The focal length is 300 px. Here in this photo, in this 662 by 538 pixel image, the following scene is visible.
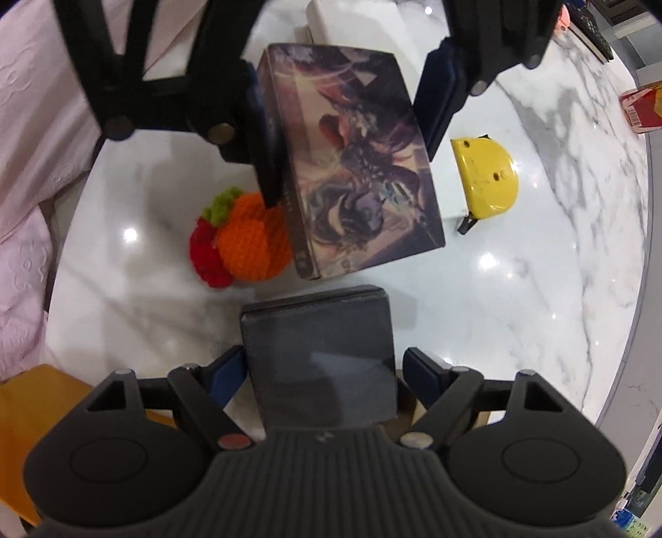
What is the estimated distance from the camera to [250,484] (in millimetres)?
42

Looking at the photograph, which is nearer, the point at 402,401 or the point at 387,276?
the point at 402,401

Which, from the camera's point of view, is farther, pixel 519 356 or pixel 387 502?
pixel 519 356

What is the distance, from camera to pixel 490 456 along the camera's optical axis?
0.046m

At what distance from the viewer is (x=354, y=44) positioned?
0.135 metres

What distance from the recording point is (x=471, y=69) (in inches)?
2.88

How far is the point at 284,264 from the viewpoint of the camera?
13.2 centimetres

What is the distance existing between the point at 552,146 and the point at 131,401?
0.323 meters

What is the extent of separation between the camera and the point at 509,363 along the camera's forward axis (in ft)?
0.668

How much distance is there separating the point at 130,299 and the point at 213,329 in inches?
2.08

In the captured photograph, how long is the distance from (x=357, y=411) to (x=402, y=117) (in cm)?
12.3

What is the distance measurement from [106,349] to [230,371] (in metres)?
0.104

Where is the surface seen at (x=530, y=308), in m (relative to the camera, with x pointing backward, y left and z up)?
(-0.203, -0.164, -0.021)

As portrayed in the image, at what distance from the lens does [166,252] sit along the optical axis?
6.08 inches

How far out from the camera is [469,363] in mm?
196

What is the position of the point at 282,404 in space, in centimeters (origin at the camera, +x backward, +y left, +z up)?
(-12.5, 1.7, -5.3)

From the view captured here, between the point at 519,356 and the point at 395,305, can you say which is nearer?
the point at 395,305

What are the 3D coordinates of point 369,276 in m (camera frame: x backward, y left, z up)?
(-0.176, -0.027, 0.003)

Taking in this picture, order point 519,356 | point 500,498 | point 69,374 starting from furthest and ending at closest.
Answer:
point 519,356 → point 69,374 → point 500,498

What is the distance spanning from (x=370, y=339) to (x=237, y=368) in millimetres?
57

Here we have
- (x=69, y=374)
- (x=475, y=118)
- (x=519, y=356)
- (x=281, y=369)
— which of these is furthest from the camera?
(x=519, y=356)

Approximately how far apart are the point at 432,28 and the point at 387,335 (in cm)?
23.2

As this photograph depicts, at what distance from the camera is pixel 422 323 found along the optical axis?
0.607 ft
